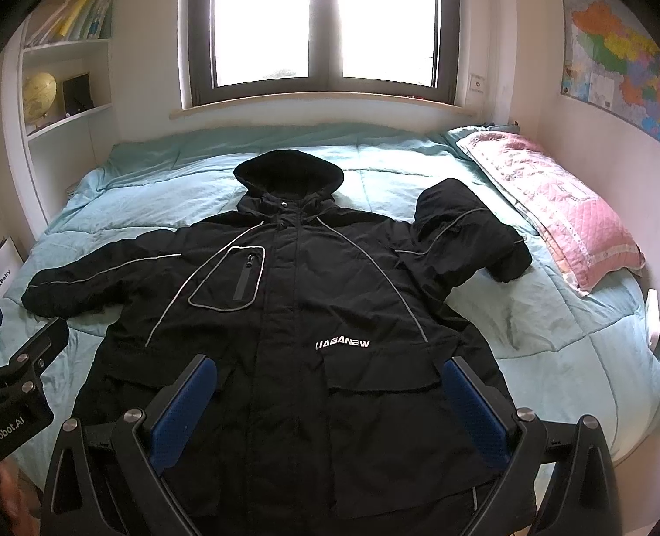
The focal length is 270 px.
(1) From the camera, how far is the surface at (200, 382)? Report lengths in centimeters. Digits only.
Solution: 9.5
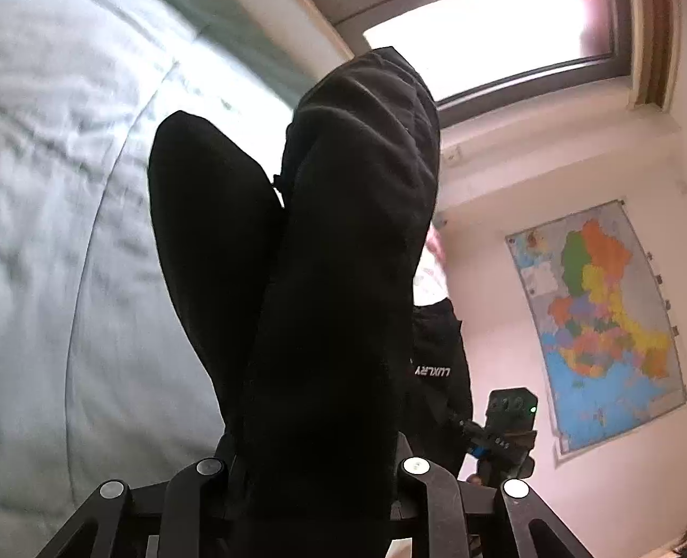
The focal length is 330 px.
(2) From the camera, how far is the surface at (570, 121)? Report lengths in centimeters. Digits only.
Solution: 104.1
